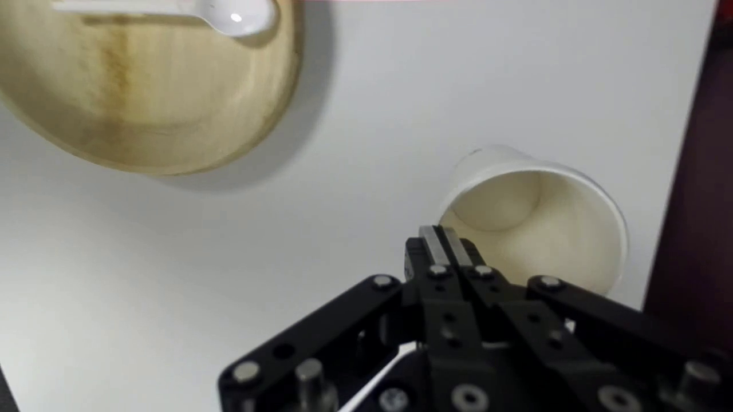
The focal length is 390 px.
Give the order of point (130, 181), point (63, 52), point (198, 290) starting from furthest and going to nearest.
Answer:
point (198, 290), point (130, 181), point (63, 52)

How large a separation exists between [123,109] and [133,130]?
19 mm

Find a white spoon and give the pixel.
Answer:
(237, 14)

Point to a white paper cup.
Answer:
(550, 229)

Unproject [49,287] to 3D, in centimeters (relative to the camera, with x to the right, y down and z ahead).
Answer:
(-33.9, 9.0, 42.8)

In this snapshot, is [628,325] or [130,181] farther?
[130,181]

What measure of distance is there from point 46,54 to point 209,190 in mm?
165

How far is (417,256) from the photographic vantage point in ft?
0.468

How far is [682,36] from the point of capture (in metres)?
0.347

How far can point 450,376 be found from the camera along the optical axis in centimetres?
7.7

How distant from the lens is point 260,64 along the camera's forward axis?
0.324m

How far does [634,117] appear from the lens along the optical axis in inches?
14.59

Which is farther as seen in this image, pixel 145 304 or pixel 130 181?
pixel 145 304

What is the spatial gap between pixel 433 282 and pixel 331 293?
328 mm

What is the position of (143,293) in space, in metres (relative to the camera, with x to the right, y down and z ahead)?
(-0.239, 0.097, 0.432)

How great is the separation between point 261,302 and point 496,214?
287mm

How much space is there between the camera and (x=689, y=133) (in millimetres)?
472

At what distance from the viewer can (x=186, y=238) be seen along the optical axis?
40.9 cm

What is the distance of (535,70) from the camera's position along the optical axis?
35.4 centimetres
